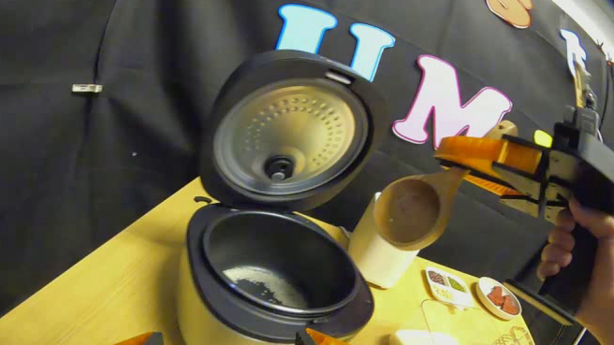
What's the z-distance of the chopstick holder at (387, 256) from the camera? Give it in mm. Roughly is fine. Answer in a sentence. The camera is separated from the chopstick holder at (387, 256) by 596 millimetres.
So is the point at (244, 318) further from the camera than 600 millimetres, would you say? No.
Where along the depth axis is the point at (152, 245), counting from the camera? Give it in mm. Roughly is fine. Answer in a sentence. From the viewpoint of this photo, the point at (152, 245) is 479 millimetres away.
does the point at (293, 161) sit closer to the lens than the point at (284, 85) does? No.
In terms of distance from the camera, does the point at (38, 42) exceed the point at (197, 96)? No.
